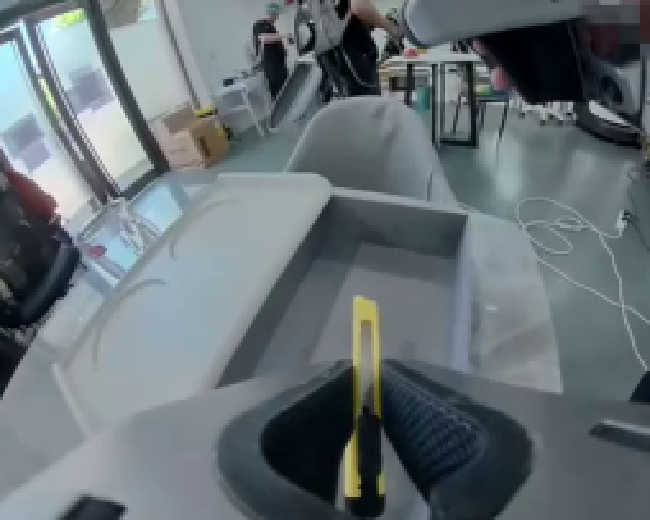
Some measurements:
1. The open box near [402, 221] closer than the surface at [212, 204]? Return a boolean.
true
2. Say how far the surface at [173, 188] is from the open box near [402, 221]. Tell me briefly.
It's about 293.3 centimetres.
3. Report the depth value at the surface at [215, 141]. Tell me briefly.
Depth: 260.7 centimetres.
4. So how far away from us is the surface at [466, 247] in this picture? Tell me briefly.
Around 15.5 centimetres.
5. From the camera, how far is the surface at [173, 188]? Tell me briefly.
Roughly 244.2 centimetres.
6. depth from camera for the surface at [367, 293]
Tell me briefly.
The surface at [367, 293] sits about 20.4 centimetres away.
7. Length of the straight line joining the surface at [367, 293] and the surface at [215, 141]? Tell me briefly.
About 309.7 centimetres, straight-line.
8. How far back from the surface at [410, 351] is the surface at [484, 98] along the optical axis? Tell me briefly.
My estimate is 125.5 centimetres.
